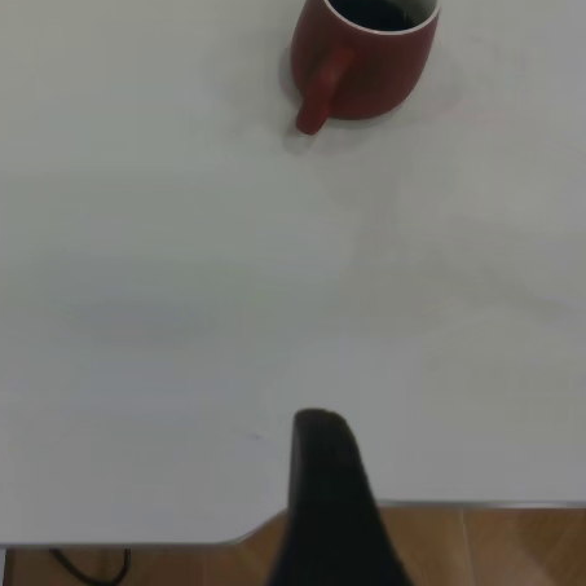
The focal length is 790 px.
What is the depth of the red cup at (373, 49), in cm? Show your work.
Physical size ≈ 9.3 cm
Edge pixels: (291, 49), (428, 49)
Apparent size = 428 - 291 = 137 px
Depth = focal length * physical size / apparent size = 790 * 9.3 / 137 = 53.6 cm
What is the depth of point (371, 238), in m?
0.540
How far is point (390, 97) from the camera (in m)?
0.554
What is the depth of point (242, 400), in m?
0.488
